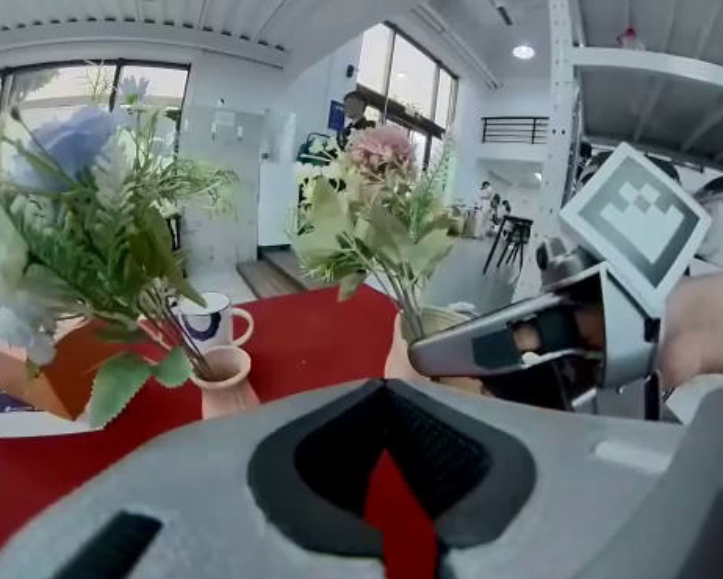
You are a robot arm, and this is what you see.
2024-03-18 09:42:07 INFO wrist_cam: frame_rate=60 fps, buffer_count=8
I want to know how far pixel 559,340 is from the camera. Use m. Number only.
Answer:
0.10
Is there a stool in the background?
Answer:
Yes, a dark one.
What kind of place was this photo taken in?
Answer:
It looks like a bright indoor room with white walls, tall windows and metal shelving.
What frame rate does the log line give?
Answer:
60 fps
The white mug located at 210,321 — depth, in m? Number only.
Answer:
0.30
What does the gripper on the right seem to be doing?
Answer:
It seems to be reaching for or handling the pot that holds the flowers.
